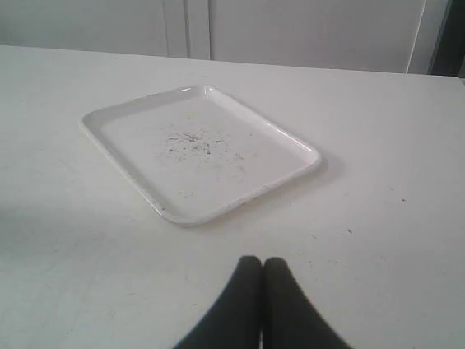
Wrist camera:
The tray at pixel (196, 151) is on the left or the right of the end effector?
left
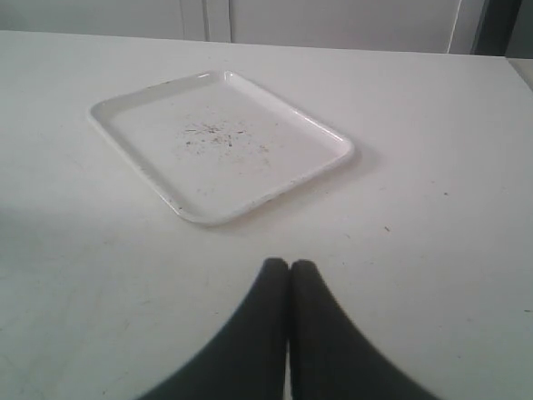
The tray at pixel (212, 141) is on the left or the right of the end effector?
left
